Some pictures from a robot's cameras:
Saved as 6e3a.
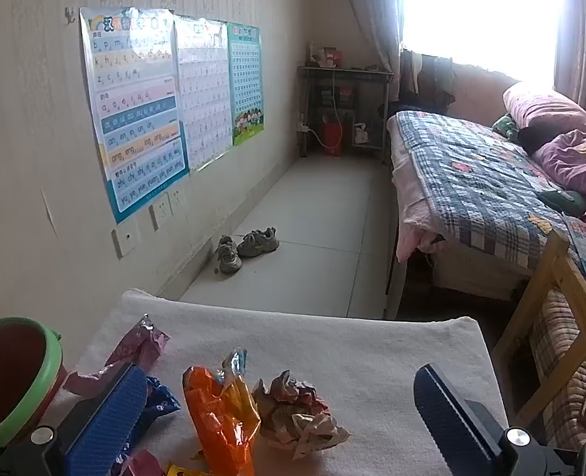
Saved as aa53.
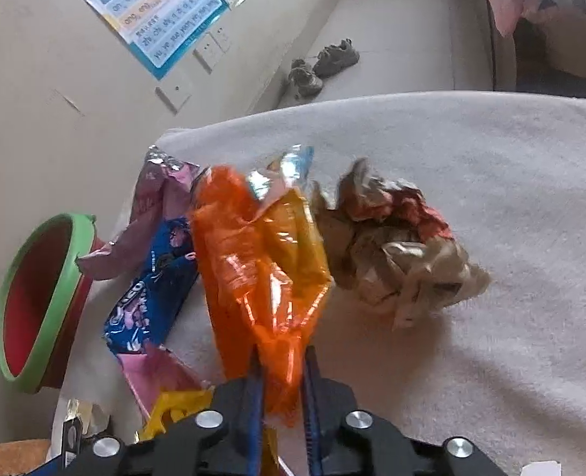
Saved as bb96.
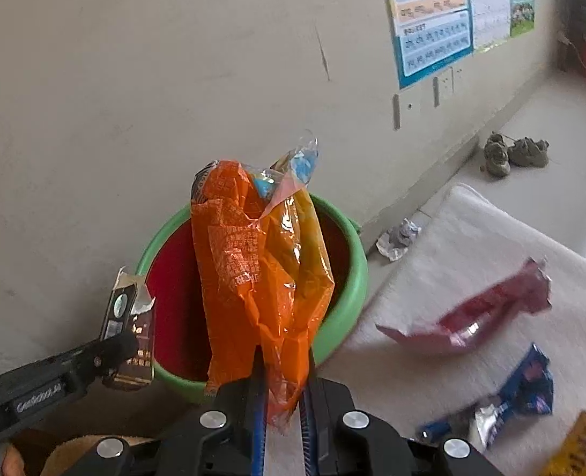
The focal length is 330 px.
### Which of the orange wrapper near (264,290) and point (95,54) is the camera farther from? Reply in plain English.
For the orange wrapper near (264,290) versus point (95,54), the deeper object is point (95,54).

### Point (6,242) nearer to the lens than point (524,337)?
No

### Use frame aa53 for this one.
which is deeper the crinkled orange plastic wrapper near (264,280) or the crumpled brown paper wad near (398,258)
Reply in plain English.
For the crinkled orange plastic wrapper near (264,280) versus the crumpled brown paper wad near (398,258), the deeper object is the crumpled brown paper wad.

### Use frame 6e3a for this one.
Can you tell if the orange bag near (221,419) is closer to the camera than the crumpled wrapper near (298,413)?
Yes

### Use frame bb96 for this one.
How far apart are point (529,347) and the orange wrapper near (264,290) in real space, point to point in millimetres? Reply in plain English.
Point (529,347) and the orange wrapper near (264,290) are 237mm apart.

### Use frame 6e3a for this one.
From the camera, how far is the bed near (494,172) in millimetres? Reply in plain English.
The camera depth at the bed near (494,172) is 953mm.

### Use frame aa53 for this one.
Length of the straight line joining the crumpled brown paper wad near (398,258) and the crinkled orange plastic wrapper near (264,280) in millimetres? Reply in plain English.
Taking depth into account, the crumpled brown paper wad near (398,258) and the crinkled orange plastic wrapper near (264,280) are 65mm apart.

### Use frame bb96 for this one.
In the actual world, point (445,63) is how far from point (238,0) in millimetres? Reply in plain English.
From point (445,63) to point (238,0) it is 589mm.

